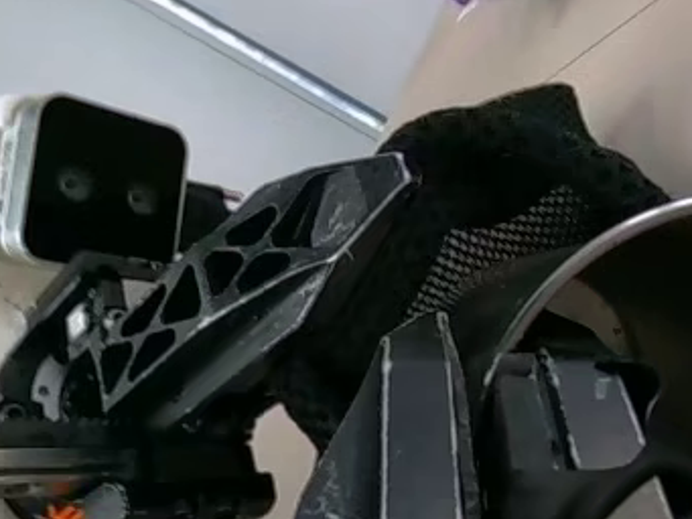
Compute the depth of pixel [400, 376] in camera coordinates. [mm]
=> ~74 mm.
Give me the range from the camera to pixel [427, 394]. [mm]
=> ~71 mm.
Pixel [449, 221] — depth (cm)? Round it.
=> ~12 cm.
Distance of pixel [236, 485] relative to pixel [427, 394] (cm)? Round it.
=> ~8 cm.
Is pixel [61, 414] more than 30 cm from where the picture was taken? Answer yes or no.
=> No.
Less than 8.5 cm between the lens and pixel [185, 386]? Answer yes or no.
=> No.
